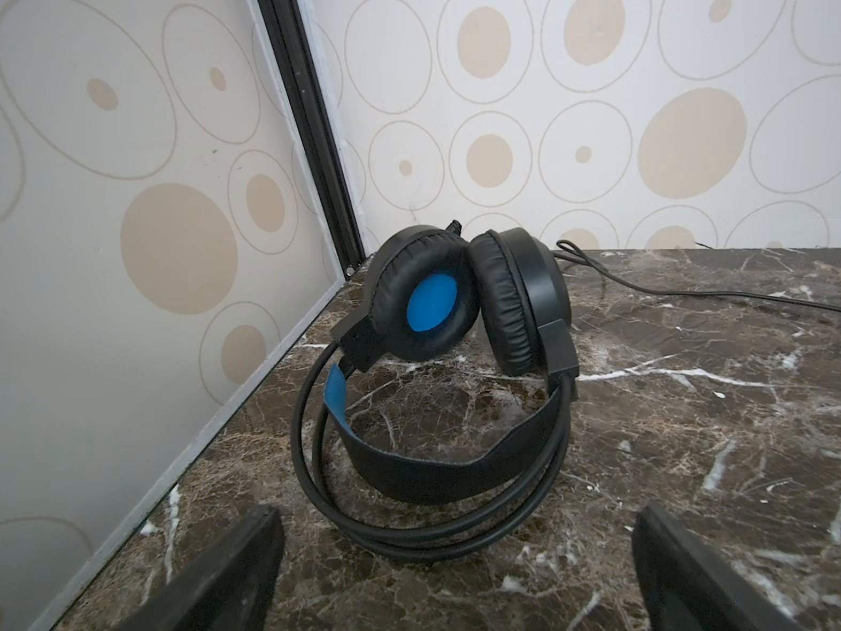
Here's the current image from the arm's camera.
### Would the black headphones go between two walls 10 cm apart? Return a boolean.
False

